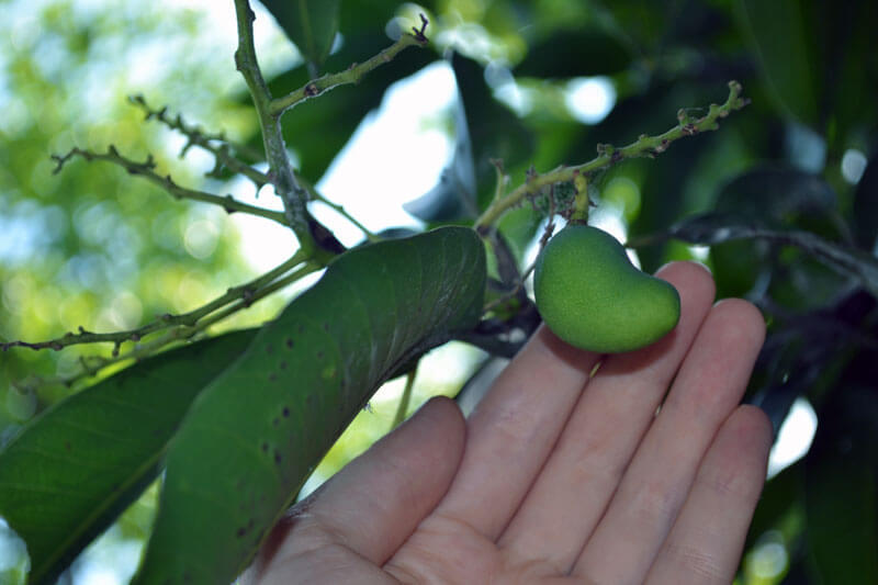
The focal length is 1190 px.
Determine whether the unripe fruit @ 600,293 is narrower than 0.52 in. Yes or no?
No.

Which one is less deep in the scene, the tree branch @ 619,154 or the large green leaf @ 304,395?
large green leaf

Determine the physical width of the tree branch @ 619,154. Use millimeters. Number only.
5

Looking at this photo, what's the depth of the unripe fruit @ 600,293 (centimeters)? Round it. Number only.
29

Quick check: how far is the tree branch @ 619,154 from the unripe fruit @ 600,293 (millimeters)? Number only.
37

